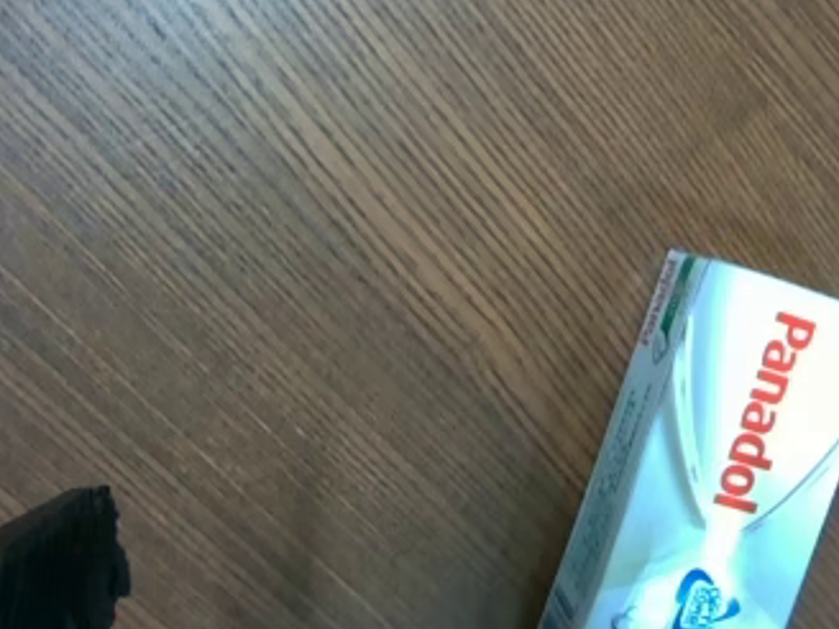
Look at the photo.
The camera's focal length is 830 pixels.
1. Is the white Panadol box at pixel x=758, y=351 further left than the gripper is?
No
2. How far must the jaws travel forward to reach the level of the white Panadol box at pixel x=758, y=351? Give it in centimetres.
~8.9 cm
